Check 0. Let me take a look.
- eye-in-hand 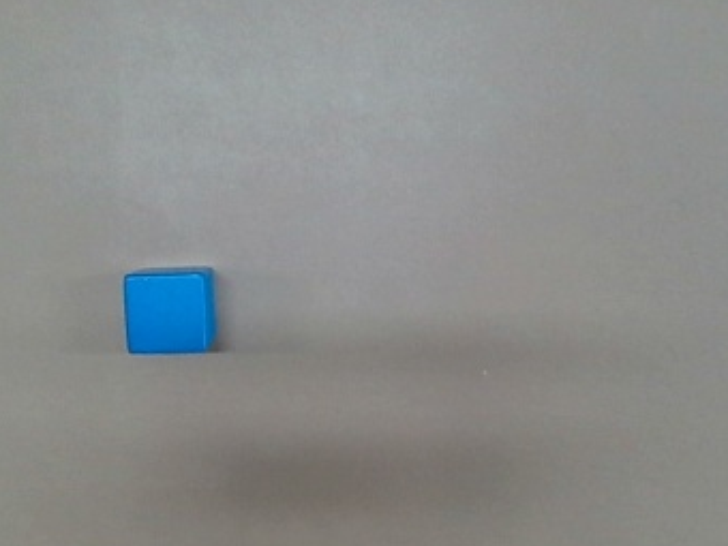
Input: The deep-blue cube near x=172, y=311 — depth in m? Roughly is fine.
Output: 0.50
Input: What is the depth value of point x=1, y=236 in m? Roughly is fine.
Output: 0.54
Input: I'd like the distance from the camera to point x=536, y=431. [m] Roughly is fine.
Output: 0.57
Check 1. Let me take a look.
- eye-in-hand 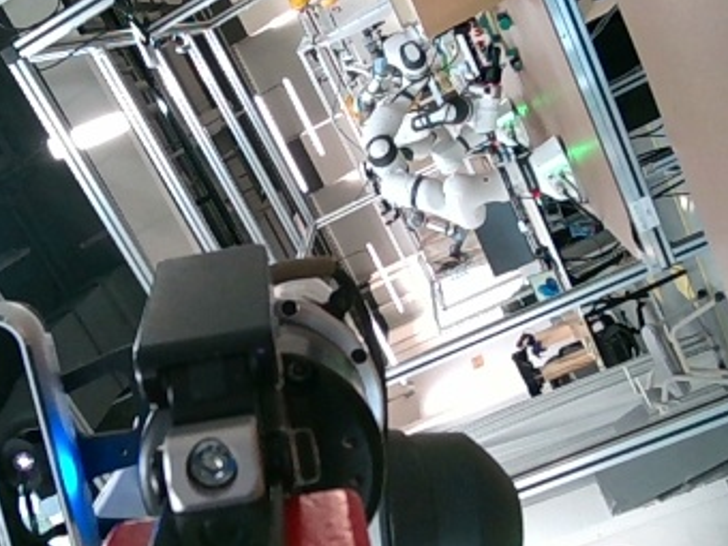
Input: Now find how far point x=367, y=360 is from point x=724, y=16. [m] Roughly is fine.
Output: 0.81
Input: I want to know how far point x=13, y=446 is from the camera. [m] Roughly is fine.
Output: 0.21
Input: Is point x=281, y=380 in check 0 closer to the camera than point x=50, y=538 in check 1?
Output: nope
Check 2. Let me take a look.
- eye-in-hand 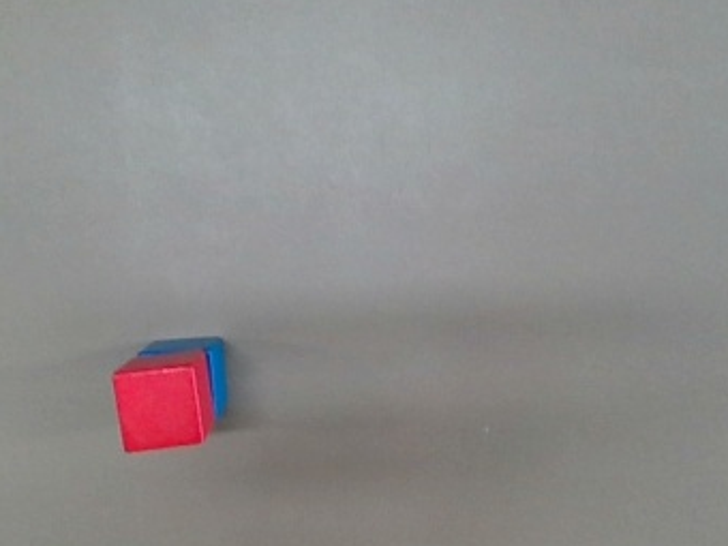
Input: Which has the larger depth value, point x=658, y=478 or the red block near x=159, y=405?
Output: point x=658, y=478
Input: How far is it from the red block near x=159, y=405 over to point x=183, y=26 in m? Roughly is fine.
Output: 0.25
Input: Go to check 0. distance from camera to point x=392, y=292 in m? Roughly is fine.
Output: 0.56
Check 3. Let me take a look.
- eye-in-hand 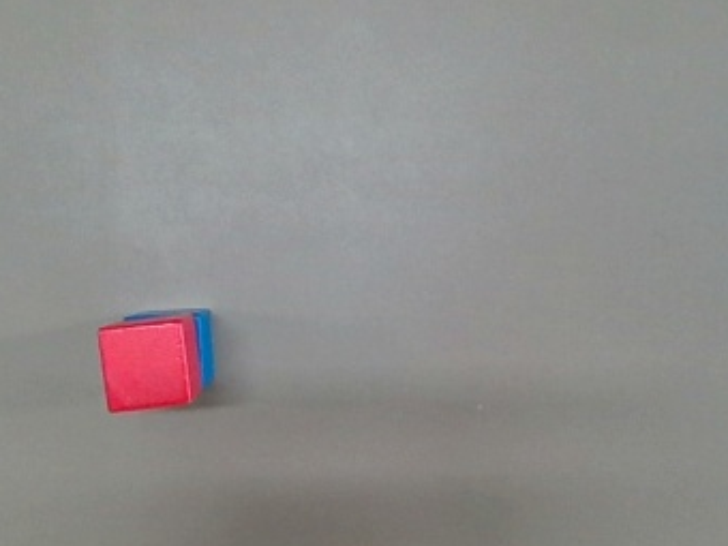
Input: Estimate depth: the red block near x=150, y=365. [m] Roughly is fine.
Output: 0.46
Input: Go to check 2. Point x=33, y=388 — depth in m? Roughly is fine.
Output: 0.57
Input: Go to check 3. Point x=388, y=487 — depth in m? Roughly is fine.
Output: 0.57
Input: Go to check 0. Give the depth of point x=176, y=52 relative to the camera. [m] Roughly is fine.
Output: 0.53
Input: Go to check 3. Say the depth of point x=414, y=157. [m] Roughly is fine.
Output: 0.56
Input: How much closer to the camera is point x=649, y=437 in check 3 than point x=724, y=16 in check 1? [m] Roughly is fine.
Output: 0.33
